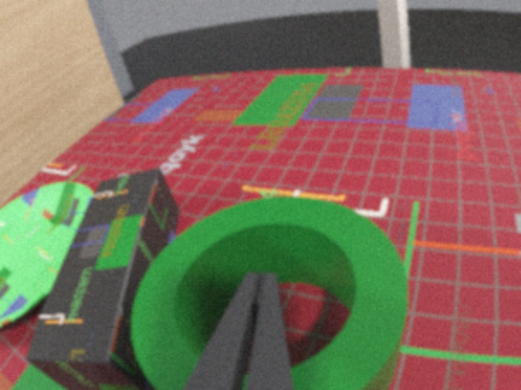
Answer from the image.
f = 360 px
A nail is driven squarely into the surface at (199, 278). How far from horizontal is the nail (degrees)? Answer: 0°.
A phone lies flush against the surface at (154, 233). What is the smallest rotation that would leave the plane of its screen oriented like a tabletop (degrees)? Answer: 90°.
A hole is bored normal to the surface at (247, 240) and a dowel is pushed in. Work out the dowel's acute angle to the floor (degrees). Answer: 0°.
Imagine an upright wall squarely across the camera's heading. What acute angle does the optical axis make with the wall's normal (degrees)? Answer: 37°.
